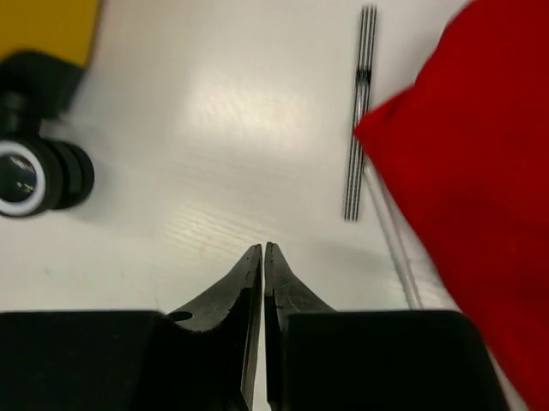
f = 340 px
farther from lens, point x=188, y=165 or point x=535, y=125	Point x=188, y=165.
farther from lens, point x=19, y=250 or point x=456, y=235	Point x=19, y=250.
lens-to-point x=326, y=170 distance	227 mm.
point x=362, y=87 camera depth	214 mm.
